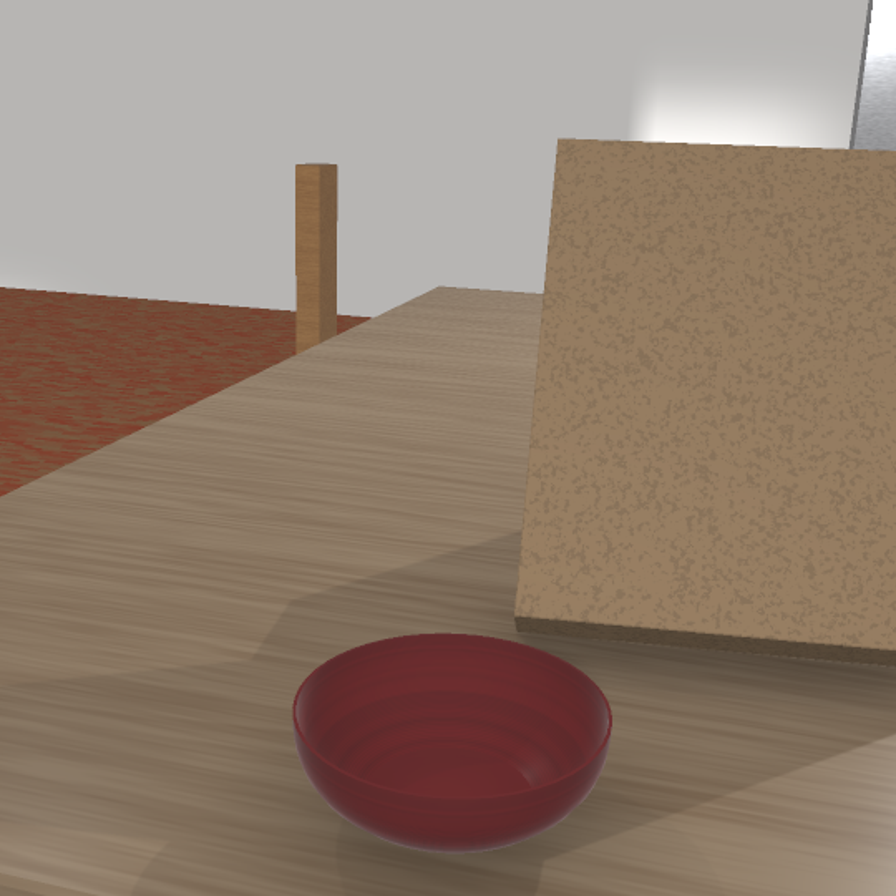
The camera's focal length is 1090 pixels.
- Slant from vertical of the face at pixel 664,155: 37°
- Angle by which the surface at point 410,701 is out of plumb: 42°
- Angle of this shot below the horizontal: 17°
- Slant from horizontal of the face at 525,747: 34°
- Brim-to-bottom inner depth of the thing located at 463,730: 3.0 centimetres
